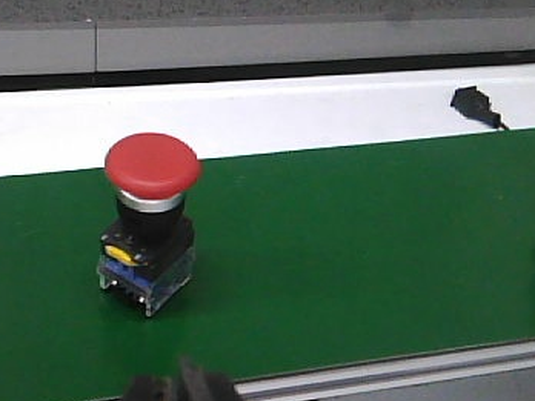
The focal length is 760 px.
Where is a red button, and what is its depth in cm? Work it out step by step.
Pixel: (149, 163)
Opposite edges: (105, 165), (200, 165)
Apparent size = 200 - 105 = 95 px
Physical size: about 3.8 cm
Depth = focal length * physical size / apparent size = 760 * 3.8 / 95 = 30.4 cm
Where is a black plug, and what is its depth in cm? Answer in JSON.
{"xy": [471, 102], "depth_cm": 60.3}
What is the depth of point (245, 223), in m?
0.391
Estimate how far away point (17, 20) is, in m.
0.545
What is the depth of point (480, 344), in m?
0.343
